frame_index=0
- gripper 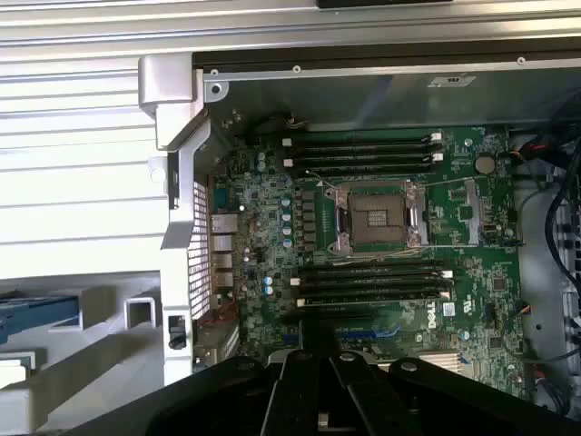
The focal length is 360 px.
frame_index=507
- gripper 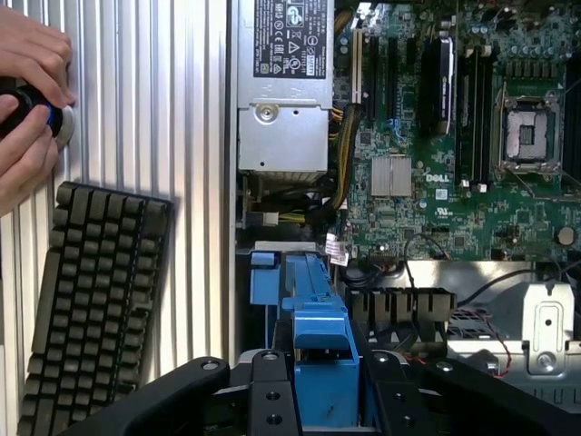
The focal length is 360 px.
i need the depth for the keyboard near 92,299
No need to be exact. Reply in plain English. It's 39 centimetres away.
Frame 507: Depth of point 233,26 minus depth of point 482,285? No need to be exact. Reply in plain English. About -18 centimetres.
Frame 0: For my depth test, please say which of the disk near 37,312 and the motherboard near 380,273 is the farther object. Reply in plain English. Probably the motherboard.
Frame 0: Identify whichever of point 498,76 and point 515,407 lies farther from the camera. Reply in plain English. Point 498,76 lies farther out.
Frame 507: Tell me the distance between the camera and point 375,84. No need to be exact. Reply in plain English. Somewhere near 39 centimetres.
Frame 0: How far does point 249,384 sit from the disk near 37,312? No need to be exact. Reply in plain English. Approximately 28 centimetres.
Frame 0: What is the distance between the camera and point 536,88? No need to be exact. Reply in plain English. I'd say 26 centimetres.
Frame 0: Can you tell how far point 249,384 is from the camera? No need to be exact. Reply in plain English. About 10 centimetres.
